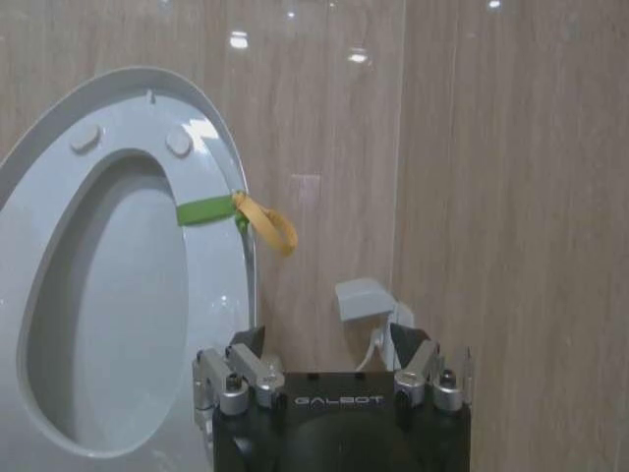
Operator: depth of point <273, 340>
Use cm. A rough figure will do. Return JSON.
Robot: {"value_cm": 73}
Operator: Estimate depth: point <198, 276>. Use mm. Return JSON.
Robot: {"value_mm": 402}
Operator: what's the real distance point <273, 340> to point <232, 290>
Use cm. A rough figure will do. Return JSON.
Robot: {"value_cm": 36}
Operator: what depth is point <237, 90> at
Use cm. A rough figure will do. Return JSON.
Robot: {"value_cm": 72}
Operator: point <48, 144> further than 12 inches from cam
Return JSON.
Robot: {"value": true}
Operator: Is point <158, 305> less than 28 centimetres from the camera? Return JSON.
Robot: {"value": false}
